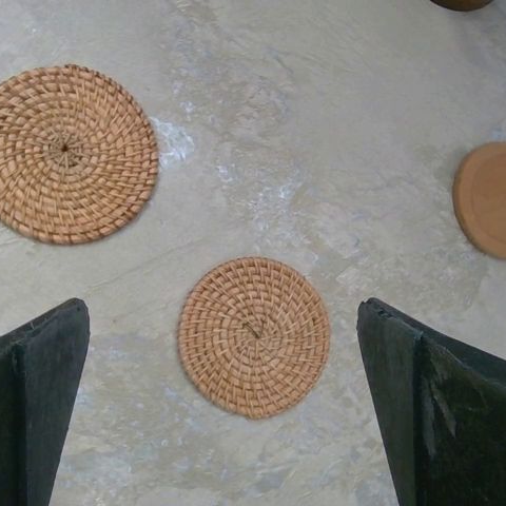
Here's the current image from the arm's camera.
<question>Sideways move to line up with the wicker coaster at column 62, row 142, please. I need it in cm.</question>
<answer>Left by 9.5 cm</answer>
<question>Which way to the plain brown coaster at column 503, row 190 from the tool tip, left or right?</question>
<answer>Right</answer>
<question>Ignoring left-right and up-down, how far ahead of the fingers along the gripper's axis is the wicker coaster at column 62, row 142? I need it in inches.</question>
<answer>5.5 in</answer>
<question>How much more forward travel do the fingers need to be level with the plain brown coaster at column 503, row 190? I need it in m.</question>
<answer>0.172 m</answer>
